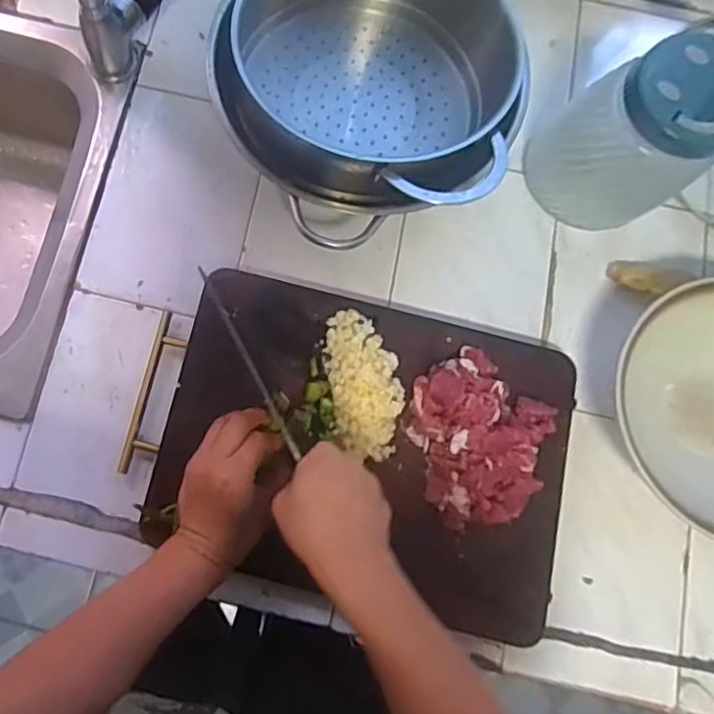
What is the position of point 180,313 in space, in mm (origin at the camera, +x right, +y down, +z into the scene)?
(-171, -42, 575)

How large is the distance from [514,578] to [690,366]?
9.46 inches

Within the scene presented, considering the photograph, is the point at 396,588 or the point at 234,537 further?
the point at 234,537

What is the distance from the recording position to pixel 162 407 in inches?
22.30

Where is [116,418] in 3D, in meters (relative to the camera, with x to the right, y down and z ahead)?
(-0.224, 0.055, 0.557)

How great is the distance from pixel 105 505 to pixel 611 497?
0.45m

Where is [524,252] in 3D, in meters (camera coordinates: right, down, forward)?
(0.155, -0.109, 0.661)

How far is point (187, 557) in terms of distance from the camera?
0.47 meters

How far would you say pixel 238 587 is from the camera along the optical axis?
57.5 cm

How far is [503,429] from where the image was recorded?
56.4 cm

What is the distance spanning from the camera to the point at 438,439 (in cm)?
58.3

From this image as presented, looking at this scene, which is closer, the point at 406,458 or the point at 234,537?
the point at 234,537

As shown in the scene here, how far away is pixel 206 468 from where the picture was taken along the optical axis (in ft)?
1.62

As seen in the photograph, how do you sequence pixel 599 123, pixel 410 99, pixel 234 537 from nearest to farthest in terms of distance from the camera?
pixel 234 537 < pixel 599 123 < pixel 410 99

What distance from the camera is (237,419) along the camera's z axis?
0.51 meters

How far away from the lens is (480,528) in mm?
595

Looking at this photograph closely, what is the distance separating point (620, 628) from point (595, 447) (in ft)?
0.50

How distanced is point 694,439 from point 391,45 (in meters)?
0.46

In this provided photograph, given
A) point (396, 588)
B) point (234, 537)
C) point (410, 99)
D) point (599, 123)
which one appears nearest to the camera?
point (396, 588)

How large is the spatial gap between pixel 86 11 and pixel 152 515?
440mm

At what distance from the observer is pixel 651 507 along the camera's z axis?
0.65 m

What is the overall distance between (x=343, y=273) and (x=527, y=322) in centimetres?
18.1

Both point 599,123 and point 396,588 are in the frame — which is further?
point 599,123
